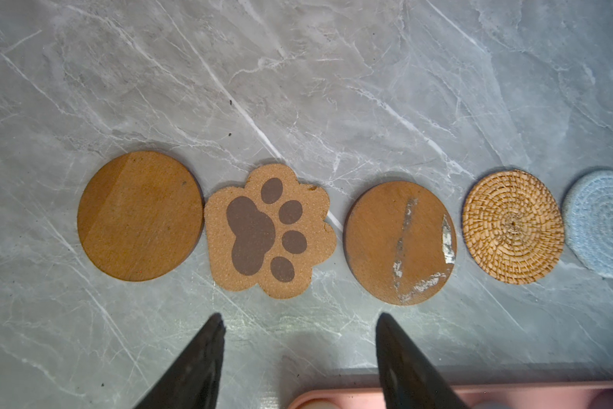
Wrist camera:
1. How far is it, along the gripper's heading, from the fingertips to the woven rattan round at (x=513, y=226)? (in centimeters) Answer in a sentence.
The approach depth from the fingertips to the woven rattan round at (x=513, y=226) is about 15.4 centimeters.
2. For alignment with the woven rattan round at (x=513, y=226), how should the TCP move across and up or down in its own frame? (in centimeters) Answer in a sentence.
The in-plane displacement from the gripper axis to the woven rattan round at (x=513, y=226) amounts to 21.9 centimeters to the right and 7.0 centimeters down.
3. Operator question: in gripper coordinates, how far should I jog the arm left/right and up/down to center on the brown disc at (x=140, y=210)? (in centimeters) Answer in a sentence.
To center the brown disc at (x=140, y=210) on the tool axis, the gripper moves 14.3 centimeters to the left and 4.1 centimeters down.
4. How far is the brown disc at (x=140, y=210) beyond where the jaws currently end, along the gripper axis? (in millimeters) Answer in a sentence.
Only counting the approach direction, the brown disc at (x=140, y=210) is forward of the fingertip plane by 142 millimeters.
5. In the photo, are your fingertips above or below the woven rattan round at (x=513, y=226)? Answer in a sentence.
The fingertips appear below the woven rattan round at (x=513, y=226) in the photo.
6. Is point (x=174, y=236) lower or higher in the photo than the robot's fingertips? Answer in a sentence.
In the photo, point (x=174, y=236) appears higher than the robot's fingertips.
